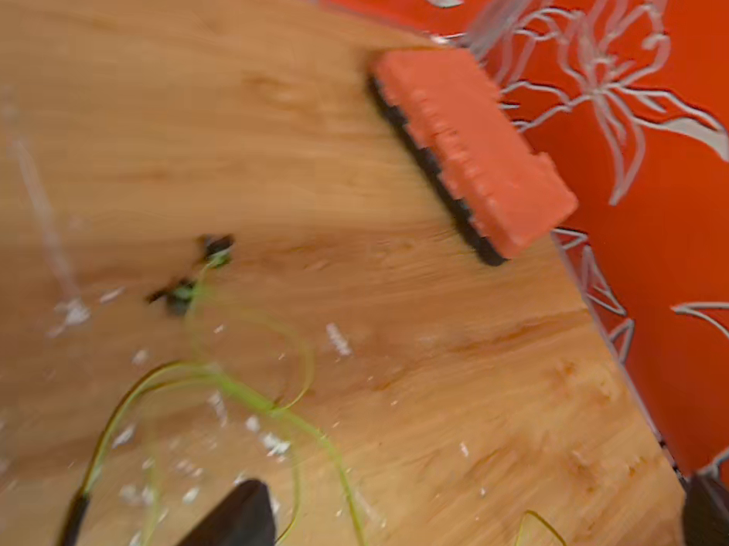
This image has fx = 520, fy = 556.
Q: Is the distance from the camera to the spot at (498, 114) smaller than the distance from the camera to the spot at (519, 235)? Reply YES or NO.
A: NO.
Q: Is the distance from the camera to the spot at (376, 354) smaller than the distance from the camera to the spot at (611, 249)? Reply YES or NO.
A: YES.
Q: Is the distance from the camera to the spot at (535, 453) smaller than the distance from the camera to the spot at (703, 142)? Reply YES or NO.
A: YES.
Q: What depth does the camera see the spot at (717, 121) at?
A: Depth: 59.0 centimetres.
Q: The spot at (376, 354) is how far from the spot at (703, 142)?
A: Roughly 51.3 centimetres.
